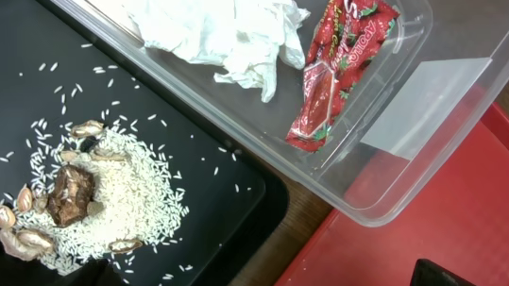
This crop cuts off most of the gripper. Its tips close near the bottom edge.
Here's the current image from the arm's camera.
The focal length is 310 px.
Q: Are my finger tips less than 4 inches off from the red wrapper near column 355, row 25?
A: No.
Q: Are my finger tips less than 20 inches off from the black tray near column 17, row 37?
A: Yes.
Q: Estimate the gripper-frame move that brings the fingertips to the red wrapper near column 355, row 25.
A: 2.9 inches right, 2.6 inches up, 7.4 inches forward.
